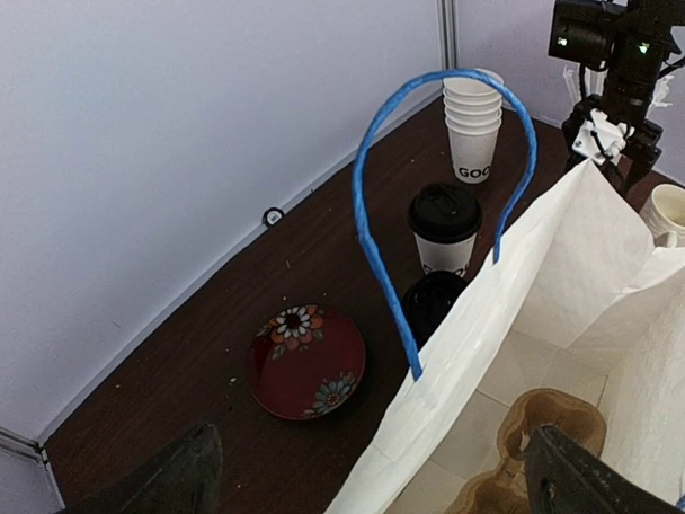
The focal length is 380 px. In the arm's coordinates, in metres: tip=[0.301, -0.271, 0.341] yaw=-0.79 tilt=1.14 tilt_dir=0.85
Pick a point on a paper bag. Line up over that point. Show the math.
Paper bag: at (581, 282)
Going straight down, the gripper lands at: (422, 505)
Gap right in the image ≈ 0.144 m
Gap up in the image ≈ 0.139 m
Image right, in the arm's axes = (cos(yaw), sin(yaw)) = (cos(-0.79), sin(-0.79)) = (0.704, -0.710)
Image up, in the arm's axes = (-sin(yaw), cos(yaw)) = (0.710, 0.704)
Move = gap right * image right + gap up * image up = 0.144 * (0.704, -0.710) + 0.139 * (0.710, 0.704) = (0.200, -0.004) m
New position = tip + move = (0.301, -0.271) + (0.200, -0.004) = (0.501, -0.275) m
Distance to move = sqrt(0.200^2 + (-0.004)^2) = 0.200 m
Already lined up (within 0.02 m)? 0.200 >= 0.02, so no
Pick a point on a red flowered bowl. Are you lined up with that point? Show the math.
Red flowered bowl: at (307, 355)
Going straight down, the gripper lands at: (422, 505)
Gap right in the image ≈ -0.136 m
Gap up in the image ≈ 0.185 m
Image right, in the arm's axes = (cos(yaw), sin(yaw)) = (cos(-0.79), sin(-0.79)) = (0.704, -0.710)
Image up, in the arm's axes = (-sin(yaw), cos(yaw)) = (0.710, 0.704)
Move = gap right * image right + gap up * image up = -0.136 * (0.704, -0.710) + 0.185 * (0.710, 0.704) = (0.036, 0.227) m
New position = tip + move = (0.301, -0.271) + (0.036, 0.227) = (0.337, -0.044) m
Distance to move = sqrt(0.036^2 + 0.227^2) = 0.230 m
Lined up (within 0.02 m)? 0.230 >= 0.02, so no
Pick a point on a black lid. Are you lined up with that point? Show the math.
Black lid: at (444, 212)
Going straight down, the gripper lands at: (422, 505)
Gap right in the image ≈ 0.049 m
Gap up in the image ≈ 0.294 m
Image right, in the arm's axes = (cos(yaw), sin(yaw)) = (cos(-0.79), sin(-0.79)) = (0.704, -0.710)
Image up, in the arm's axes = (-sin(yaw), cos(yaw)) = (0.710, 0.704)
Move = gap right * image right + gap up * image up = 0.049 * (0.704, -0.710) + 0.294 * (0.710, 0.704) = (0.243, 0.172) m
New position = tip + move = (0.301, -0.271) + (0.243, 0.172) = (0.544, -0.099) m
Distance to move = sqrt(0.243^2 + 0.172^2) = 0.298 m
Lined up (within 0.02 m)? 0.298 >= 0.02, so no
